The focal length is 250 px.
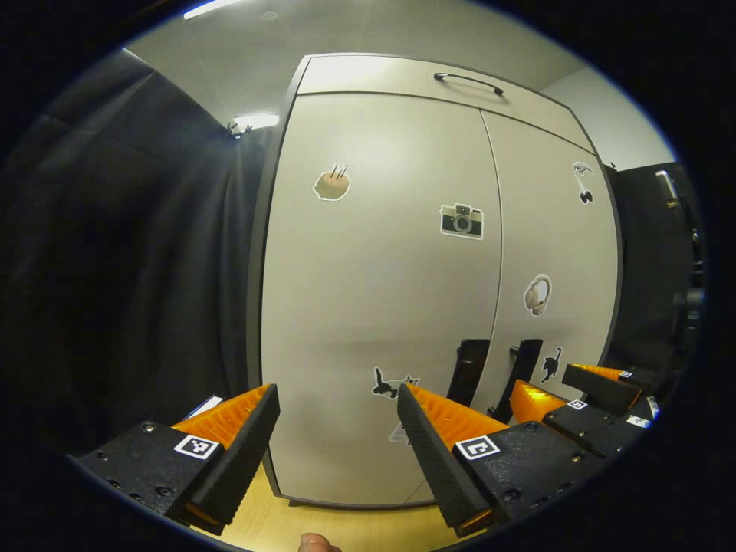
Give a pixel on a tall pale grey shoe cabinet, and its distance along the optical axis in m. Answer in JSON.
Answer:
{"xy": [386, 307], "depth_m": 0.239}

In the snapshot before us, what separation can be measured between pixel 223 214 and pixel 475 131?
0.833 meters

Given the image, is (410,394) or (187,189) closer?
(410,394)

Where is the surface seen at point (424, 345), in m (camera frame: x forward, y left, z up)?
(0.241, -0.060, -0.081)

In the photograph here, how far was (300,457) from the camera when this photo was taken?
0.799 feet

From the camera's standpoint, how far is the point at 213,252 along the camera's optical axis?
711 mm

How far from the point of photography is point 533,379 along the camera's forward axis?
23.9cm

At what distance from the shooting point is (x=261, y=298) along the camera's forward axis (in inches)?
9.16

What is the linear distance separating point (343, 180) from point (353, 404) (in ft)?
0.909

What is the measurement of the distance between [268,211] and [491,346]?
0.292 metres

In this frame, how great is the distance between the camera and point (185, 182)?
1.833ft

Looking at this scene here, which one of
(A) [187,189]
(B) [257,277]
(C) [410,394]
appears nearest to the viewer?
(C) [410,394]

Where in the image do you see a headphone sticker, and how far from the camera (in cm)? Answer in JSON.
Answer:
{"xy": [537, 295], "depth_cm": 24.1}

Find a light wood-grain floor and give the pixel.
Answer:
(340,525)

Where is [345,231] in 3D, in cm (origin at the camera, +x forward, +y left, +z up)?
(23.6, 2.2, 4.9)

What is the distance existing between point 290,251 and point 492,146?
28.7cm

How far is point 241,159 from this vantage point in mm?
776

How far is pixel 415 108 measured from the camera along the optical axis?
0.783 ft

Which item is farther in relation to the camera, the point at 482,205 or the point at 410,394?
the point at 482,205

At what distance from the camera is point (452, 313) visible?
0.241 m
